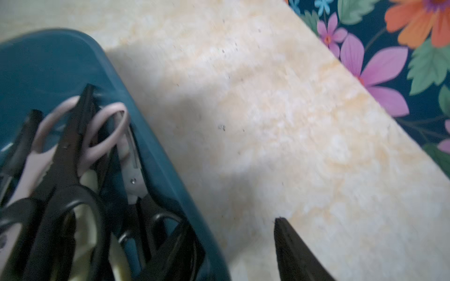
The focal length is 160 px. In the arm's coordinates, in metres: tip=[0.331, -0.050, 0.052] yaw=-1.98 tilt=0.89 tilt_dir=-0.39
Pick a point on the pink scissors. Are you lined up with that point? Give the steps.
Pink scissors: at (44, 158)
Where the gripper would land if it went straight down: (233, 223)
Gap right in the picture ≈ -0.147 m
Gap up in the picture ≈ 0.042 m
Picture right, in the arm's axes = (cos(yaw), sin(yaw)) = (cos(-1.98), sin(-1.98)) = (-0.398, -0.917)
Picture up, in the arm's axes = (-sin(yaw), cos(yaw)) = (0.917, -0.398)
Move = gap right · picture right + gap up · picture up = -0.147 · (-0.398, -0.917) + 0.042 · (0.917, -0.398) = (0.097, 0.118) m
New position = tip + move = (0.331, -0.050) + (0.097, 0.118) = (0.428, 0.068) m
Length of the move = √(0.097² + 0.118²) = 0.153 m
Lined up (within 0.02 m)? 0.153 ≥ 0.02, so no
